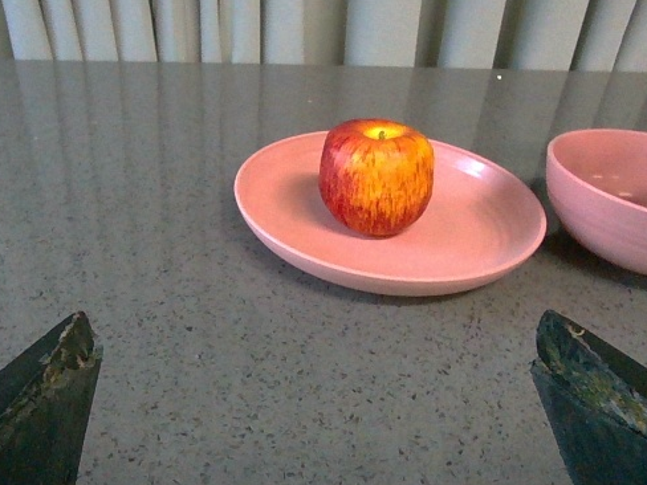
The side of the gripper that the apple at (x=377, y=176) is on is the right.
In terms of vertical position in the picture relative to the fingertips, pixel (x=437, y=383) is further down.
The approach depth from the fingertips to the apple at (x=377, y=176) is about 19.0 cm.
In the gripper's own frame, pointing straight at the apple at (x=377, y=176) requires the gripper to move down.
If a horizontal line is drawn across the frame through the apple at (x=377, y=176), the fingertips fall below it.
